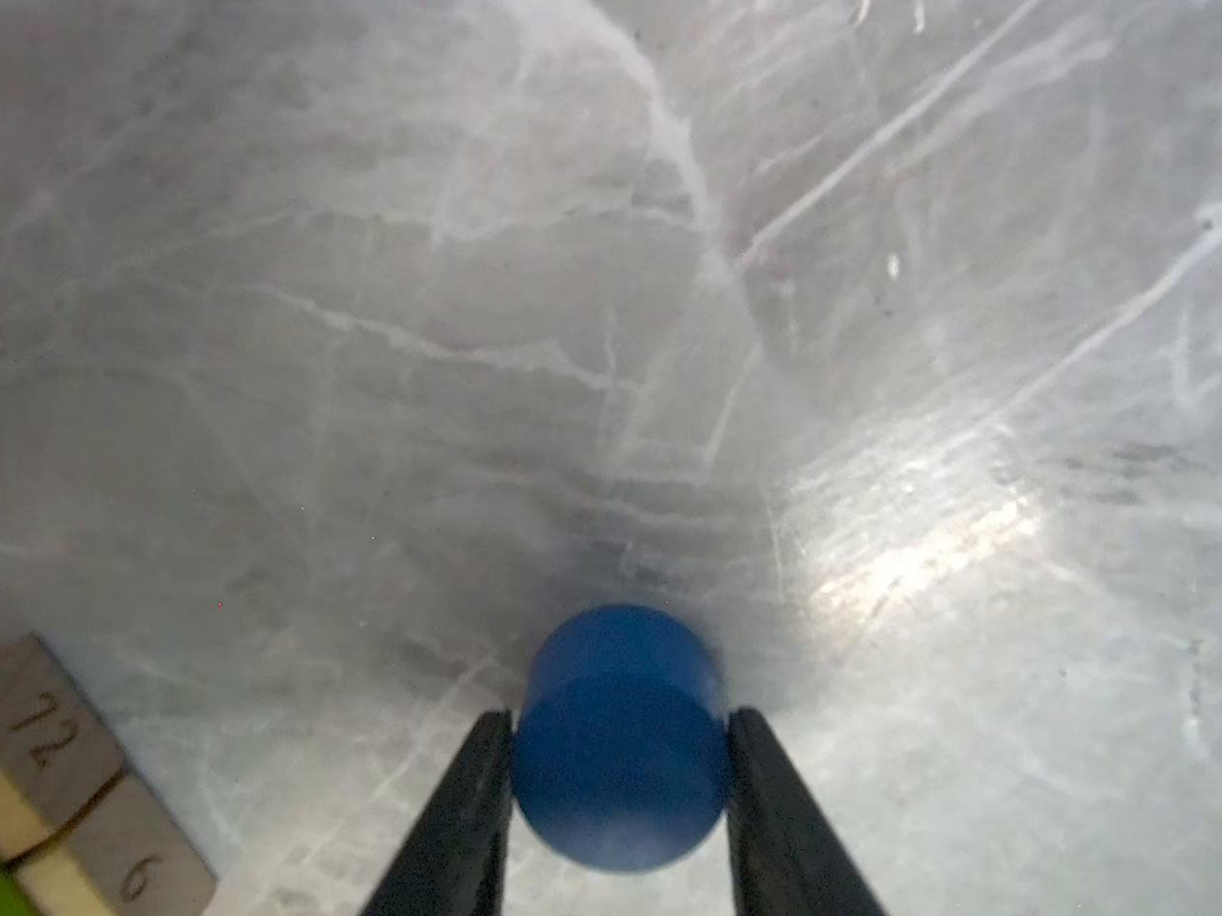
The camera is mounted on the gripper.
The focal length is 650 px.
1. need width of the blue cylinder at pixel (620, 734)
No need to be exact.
I'd say 3 centimetres.
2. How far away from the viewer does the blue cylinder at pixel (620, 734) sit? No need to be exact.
I'd estimate 9 centimetres.
